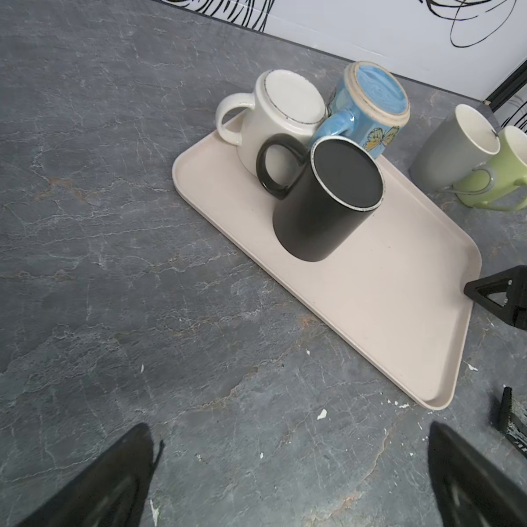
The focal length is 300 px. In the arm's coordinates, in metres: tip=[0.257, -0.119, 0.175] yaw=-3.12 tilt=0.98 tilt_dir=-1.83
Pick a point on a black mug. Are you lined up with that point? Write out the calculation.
Black mug: pixel (337, 189)
Going straight down, the gripper lands at: (206, 431)
Gap right in the image ≈ 0.075 m
Gap up in the image ≈ 0.173 m
Image right, in the arm's axes = (cos(yaw), sin(yaw)) = (cos(-3.12), sin(-3.12)) = (-1.000, -0.022)
Image up, in the arm's axes = (-sin(yaw), cos(yaw)) = (0.022, -1.000)
Move = gap right × image right + gap up × image up = 0.075 × (-1.000, -0.022) + 0.173 × (0.022, -1.000) = (-0.071, -0.175) m
New position = tip + move = (0.257, -0.119) + (-0.071, -0.175) = (0.186, -0.294) m
Length of the move = √((-0.071)² + (-0.175)²) = 0.189 m
Lined up (within 0.02 m)? 0.189 ≥ 0.02, so no
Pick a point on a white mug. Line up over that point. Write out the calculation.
White mug: pixel (284, 106)
Going straight down, the gripper lands at: (206, 431)
Gap right in the image ≈ 0.031 m
Gap up in the image ≈ 0.269 m
Image right, in the arm's axes = (cos(yaw), sin(yaw)) = (cos(-3.12), sin(-3.12)) = (-1.000, -0.022)
Image up, in the arm's axes = (-sin(yaw), cos(yaw)) = (0.022, -1.000)
Move = gap right × image right + gap up × image up = 0.031 × (-1.000, -0.022) + 0.269 × (0.022, -1.000) = (-0.025, -0.270) m
New position = tip + move = (0.257, -0.119) + (-0.025, -0.270) = (0.232, -0.389) m
Length of the move = √((-0.025)² + (-0.270)²) = 0.271 m
Lined up before the move (within 0.02 m)? 0.271 ≥ 0.02, so no
